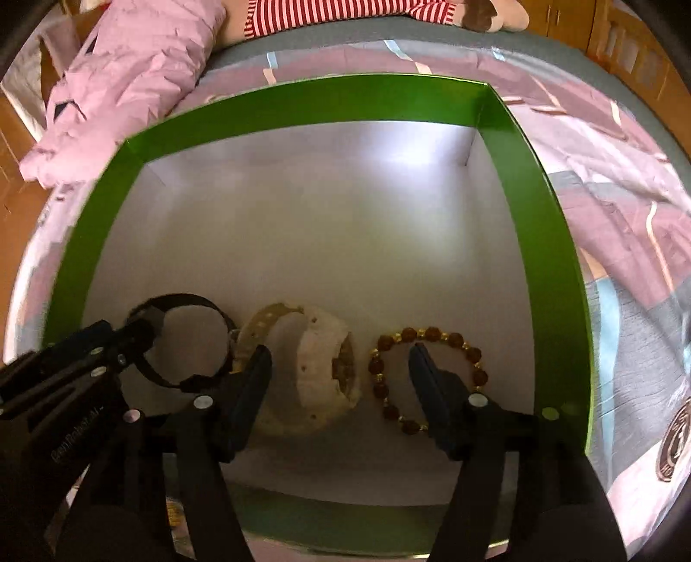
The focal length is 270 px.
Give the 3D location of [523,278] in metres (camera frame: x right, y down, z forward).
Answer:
(0.080, -0.001, 0.098)

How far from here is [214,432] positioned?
6.3cm

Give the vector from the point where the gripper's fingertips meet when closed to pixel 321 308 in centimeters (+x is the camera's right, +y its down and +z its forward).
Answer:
(-1.2, -2.2, 1.3)

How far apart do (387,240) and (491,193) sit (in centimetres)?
6.9

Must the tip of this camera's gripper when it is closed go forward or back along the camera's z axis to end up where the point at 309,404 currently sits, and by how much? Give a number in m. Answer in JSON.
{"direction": "back", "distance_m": 0.039}

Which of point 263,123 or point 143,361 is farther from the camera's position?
point 263,123

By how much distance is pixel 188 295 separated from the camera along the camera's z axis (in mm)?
140

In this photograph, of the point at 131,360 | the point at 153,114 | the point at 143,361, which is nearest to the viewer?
the point at 131,360

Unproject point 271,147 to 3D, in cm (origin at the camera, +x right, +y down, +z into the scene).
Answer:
(-5.0, -9.4, 16.6)

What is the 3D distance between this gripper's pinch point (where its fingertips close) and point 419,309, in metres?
0.045

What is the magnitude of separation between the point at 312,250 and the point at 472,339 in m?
0.103

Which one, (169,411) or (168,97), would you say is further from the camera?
(168,97)

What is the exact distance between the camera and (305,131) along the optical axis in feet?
0.506

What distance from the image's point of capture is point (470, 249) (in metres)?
0.143

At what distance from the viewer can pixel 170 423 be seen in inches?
2.53

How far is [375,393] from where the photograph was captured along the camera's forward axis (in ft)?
0.395

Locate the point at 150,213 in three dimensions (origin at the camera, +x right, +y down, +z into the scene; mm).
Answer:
(-174, -61, 189)

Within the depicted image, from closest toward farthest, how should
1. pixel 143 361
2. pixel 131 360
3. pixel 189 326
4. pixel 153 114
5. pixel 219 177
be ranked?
pixel 131 360
pixel 143 361
pixel 189 326
pixel 219 177
pixel 153 114

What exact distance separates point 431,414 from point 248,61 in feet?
1.786

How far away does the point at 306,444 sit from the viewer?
0.115 m

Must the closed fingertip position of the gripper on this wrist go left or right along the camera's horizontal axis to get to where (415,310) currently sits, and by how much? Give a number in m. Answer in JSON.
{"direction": "right", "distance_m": 0.037}

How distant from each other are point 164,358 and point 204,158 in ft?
0.495

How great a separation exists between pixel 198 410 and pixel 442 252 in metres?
0.141

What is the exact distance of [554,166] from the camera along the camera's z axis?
0.146 meters

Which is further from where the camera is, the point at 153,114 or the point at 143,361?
the point at 153,114

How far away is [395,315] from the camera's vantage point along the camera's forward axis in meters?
0.135
